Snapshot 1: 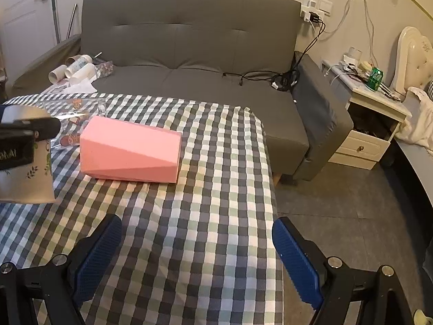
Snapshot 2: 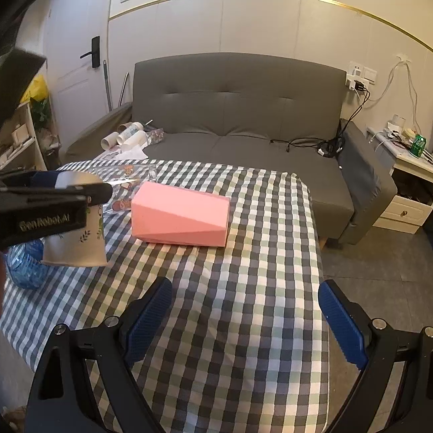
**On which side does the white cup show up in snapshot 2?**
Left

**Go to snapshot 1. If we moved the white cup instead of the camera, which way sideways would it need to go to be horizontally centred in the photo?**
Right

